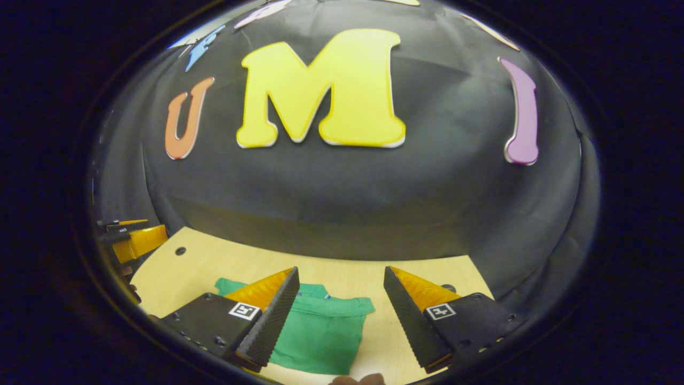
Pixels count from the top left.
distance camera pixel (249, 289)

Approximately 9.4 centimeters.

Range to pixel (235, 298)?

Approximately 7.8 centimeters.

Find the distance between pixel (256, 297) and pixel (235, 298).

Approximately 1.6 centimeters.

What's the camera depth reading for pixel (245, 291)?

Approximately 9.1 centimeters.

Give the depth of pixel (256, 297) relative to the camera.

Approximately 8.7 centimeters.

